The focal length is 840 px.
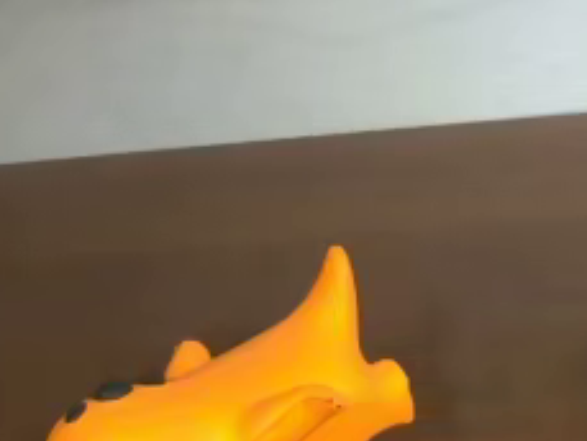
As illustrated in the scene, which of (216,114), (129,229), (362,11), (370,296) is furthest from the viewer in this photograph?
(216,114)

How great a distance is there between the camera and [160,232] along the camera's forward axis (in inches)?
20.62

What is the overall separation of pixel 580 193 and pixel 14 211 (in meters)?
0.37

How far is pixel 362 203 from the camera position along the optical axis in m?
0.53

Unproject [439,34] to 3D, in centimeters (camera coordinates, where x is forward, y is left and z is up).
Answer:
(59.4, -10.1, 13.0)

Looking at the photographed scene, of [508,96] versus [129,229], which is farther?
[508,96]

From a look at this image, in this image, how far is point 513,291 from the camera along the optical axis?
42.8 cm

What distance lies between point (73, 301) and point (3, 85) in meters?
0.24

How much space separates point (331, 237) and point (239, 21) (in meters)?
0.19

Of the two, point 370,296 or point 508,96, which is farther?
point 508,96

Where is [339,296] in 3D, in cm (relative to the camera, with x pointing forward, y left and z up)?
(32.4, -1.7, -2.9)

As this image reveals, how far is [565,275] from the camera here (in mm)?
434

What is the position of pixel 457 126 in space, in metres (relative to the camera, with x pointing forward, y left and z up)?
(0.615, -0.118, 0.068)

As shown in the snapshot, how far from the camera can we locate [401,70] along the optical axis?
606 mm

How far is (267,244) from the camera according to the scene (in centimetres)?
49.6

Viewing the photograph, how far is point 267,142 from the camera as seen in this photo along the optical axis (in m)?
0.63

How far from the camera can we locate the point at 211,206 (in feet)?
1.79

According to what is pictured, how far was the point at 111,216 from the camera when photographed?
549 mm

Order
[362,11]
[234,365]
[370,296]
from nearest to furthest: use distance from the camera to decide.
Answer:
[234,365] → [370,296] → [362,11]

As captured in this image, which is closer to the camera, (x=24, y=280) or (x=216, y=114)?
(x=24, y=280)

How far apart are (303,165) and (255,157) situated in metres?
0.04

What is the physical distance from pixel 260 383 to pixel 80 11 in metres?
0.40

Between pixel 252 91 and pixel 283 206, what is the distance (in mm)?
123
